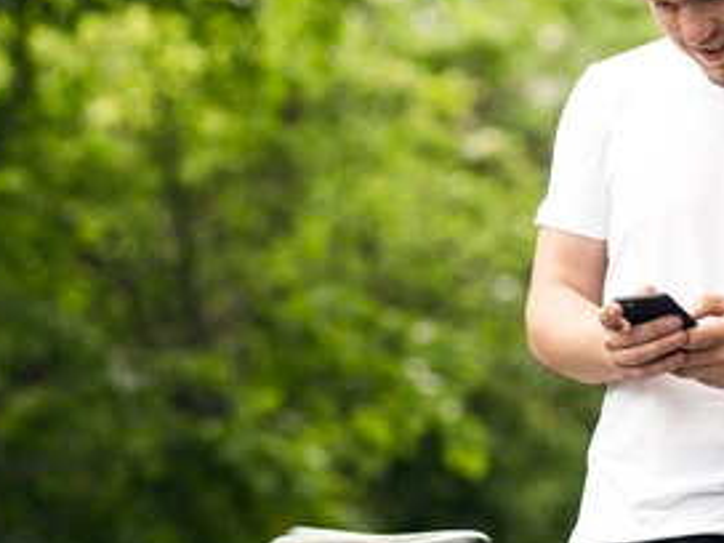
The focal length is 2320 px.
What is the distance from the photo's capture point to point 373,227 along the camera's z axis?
49.4ft

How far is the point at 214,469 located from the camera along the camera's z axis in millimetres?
10921

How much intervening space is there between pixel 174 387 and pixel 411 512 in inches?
168

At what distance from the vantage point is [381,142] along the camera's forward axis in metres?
14.4

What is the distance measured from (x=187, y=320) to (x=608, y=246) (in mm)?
10755

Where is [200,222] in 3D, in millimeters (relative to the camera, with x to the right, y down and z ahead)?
(-982, -300, 14130)

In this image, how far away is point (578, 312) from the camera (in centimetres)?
299

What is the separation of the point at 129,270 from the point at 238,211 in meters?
0.88

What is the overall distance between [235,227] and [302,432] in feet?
9.16

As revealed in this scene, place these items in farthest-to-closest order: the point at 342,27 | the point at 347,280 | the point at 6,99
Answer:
1. the point at 347,280
2. the point at 342,27
3. the point at 6,99

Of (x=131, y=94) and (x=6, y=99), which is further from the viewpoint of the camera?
(x=131, y=94)

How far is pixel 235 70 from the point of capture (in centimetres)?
1140

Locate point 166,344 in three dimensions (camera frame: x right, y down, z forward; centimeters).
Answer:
(-113, 42, 1342)

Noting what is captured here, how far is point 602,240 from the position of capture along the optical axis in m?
3.08

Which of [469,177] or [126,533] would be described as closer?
[126,533]

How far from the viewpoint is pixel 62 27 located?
928cm

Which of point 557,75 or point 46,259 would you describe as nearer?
point 46,259

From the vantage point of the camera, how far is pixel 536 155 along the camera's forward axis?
685 inches

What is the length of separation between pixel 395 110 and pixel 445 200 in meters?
0.69

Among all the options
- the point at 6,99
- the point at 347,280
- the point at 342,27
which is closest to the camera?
the point at 6,99

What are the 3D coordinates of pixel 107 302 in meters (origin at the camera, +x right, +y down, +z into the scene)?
(-1.43, 0.17, 13.04)

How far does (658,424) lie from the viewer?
2.93 m

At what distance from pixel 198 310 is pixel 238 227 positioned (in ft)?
2.32
